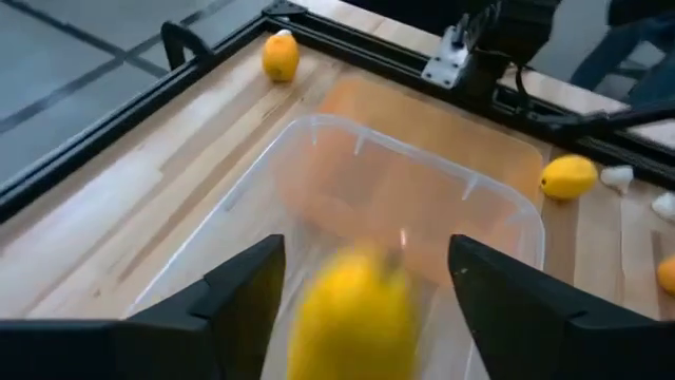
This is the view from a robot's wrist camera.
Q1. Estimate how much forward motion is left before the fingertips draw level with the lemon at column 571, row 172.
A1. 30.0 cm

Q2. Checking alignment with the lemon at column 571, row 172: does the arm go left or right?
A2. right

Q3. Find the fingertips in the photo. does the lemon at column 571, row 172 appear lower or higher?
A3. higher

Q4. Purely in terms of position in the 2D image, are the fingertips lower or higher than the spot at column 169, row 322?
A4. higher

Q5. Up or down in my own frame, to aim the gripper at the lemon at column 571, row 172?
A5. down

